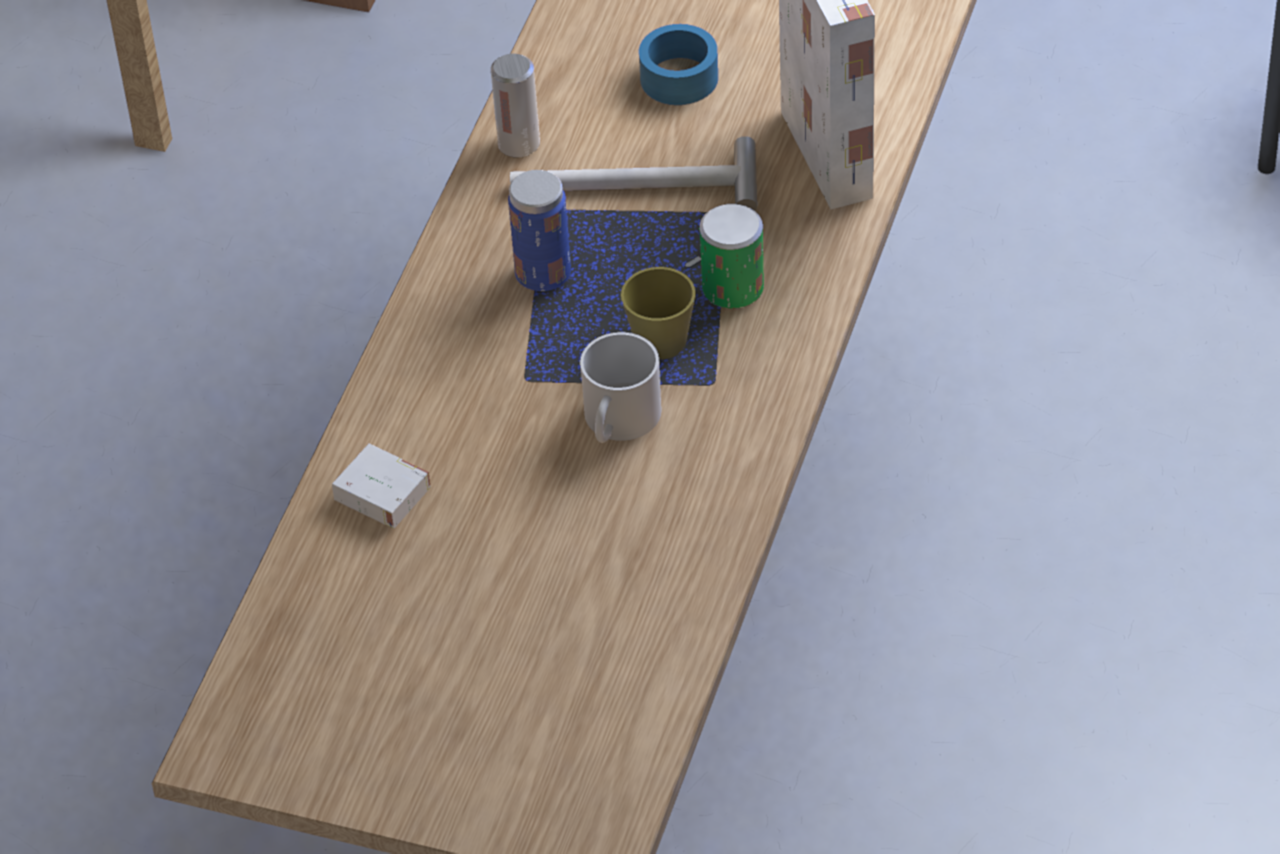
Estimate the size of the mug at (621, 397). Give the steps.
Actual size ≈ 12.5 cm
Opposite edges: (617, 333), (625, 439)
Apparent size = √((625 − 617)² + (439 − 333)²) = 106 px
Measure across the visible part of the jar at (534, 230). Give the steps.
Actual size ≈ 6.6 cm
Opposite edges: (511, 232), (567, 228)
Apparent size = √((567 − 511)² + (232 − 228)²) = 56 px
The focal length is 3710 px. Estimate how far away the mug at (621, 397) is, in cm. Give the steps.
Depth = focal length × actual size ÷ apparent size = 3710 × 12.5 ÷ 106 = 437.5 cm
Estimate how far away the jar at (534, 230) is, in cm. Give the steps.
Depth = focal length × actual size ÷ apparent size = 3710 × 6.6 ÷ 56 = 437.2 cm
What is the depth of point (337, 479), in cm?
424.0
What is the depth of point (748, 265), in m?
4.38
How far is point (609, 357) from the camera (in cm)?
431.7
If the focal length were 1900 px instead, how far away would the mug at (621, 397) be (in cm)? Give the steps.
Depth = focal length × actual size ÷ apparent size = 1900 × 12.5 ÷ 106 = 224.1 cm
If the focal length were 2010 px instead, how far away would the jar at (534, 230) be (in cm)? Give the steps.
Depth = focal length × actual size ÷ apparent size = 2010 × 6.6 ÷ 56 = 236.9 cm
